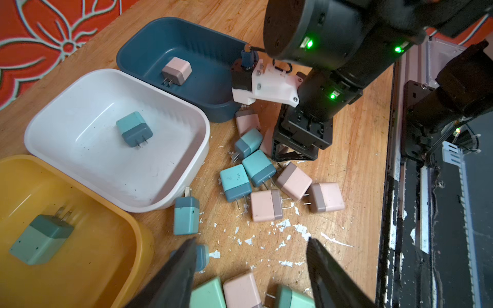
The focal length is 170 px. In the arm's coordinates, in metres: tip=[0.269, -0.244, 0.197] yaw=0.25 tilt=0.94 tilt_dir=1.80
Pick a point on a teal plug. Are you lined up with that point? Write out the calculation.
Teal plug: at (187, 204)
Spot straight below the gripper: (245, 244)
Gap right in the image ≈ -0.080 m
Gap up in the image ≈ 0.045 m
Image right, in the arm's axes = (cos(yaw), sin(yaw)) = (cos(0.25), sin(0.25)) = (0.969, 0.247)
Image up, in the arm's axes = (-sin(yaw), cos(yaw)) = (-0.247, 0.969)
Move = gap right · image right + gap up · image up = -0.080 · (0.969, 0.247) + 0.045 · (-0.247, 0.969) = (-0.089, 0.024) m
New position = tip + move = (0.269, -0.244) + (-0.089, 0.024) = (0.180, -0.220) m
Distance to move = √((-0.089)² + 0.024²) = 0.092 m
Lined up (within 0.02 m)? 0.092 ≥ 0.02, so no
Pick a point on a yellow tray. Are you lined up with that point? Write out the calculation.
Yellow tray: at (93, 274)
Spot straight below the gripper: (245, 244)
Gap right in the image ≈ -0.205 m
Gap up in the image ≈ -0.033 m
Image right, in the arm's axes = (cos(yaw), sin(yaw)) = (cos(0.25), sin(0.25)) = (0.969, 0.247)
Image up, in the arm's axes = (-sin(yaw), cos(yaw)) = (-0.247, 0.969)
Move = gap right · image right + gap up · image up = -0.205 · (0.969, 0.247) + (-0.033) · (-0.247, 0.969) = (-0.190, -0.083) m
New position = tip + move = (0.269, -0.244) + (-0.190, -0.083) = (0.079, -0.327) m
Distance to move = √((-0.190)² + (-0.083)²) = 0.207 m
Lined up (within 0.02 m)? 0.207 ≥ 0.02, so no
